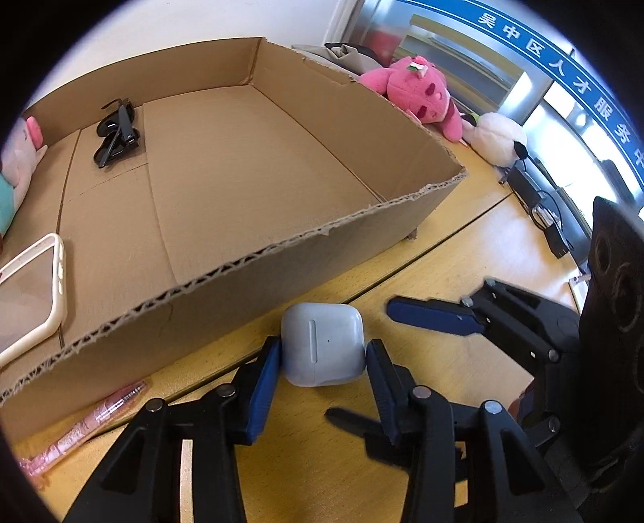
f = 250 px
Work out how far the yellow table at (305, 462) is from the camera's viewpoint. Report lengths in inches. 3.6
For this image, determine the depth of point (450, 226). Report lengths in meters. 0.217
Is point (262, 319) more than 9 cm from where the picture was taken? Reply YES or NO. YES
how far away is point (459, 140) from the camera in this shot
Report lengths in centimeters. 39.4
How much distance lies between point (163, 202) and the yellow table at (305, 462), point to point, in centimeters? 17.8
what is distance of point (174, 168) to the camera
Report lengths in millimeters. 154
